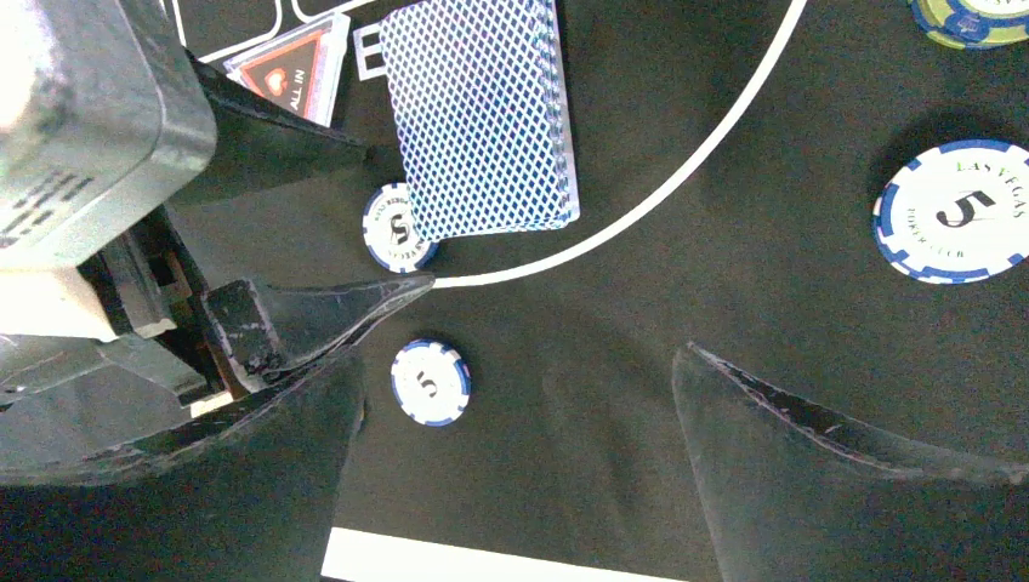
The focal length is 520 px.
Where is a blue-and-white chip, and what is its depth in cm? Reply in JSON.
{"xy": [951, 206], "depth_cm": 15.0}
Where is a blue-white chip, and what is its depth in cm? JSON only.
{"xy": [430, 375], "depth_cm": 23.7}
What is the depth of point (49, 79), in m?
0.07
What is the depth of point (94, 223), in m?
0.09
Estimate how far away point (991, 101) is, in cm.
15.1
